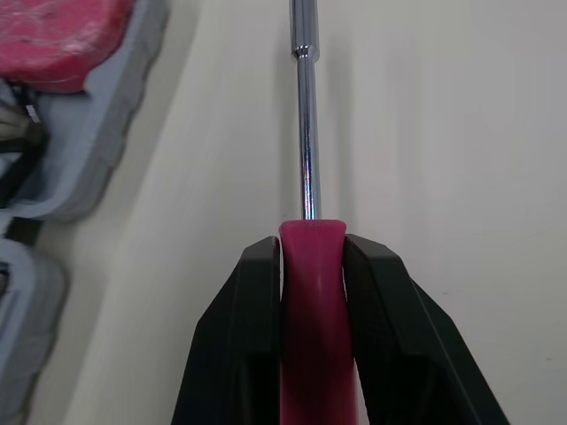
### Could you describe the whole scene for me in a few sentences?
Two dark gripper fingers grasp the pinkish-red handle of a tool whose silver metal shaft points away from the camera over a plain, pale surface. On the left, partly out of view, are blurry grey trays or containers, one of them holding a red item and some dark and metallic pieces.

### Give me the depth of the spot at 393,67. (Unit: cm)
14.5

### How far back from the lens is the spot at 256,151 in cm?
13.8

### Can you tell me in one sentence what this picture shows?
A dark gripper holds a tool with a pinkish-red handle and a shiny metal shaft above a pale surface, with grey trays off to the left.

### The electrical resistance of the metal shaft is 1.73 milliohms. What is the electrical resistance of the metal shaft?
The metal shaft's electrical resistance is 1.73 milliohms.

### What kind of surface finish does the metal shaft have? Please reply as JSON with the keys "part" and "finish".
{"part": "metal shaft", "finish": "smooth and shiny"}

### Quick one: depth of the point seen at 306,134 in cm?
10.6

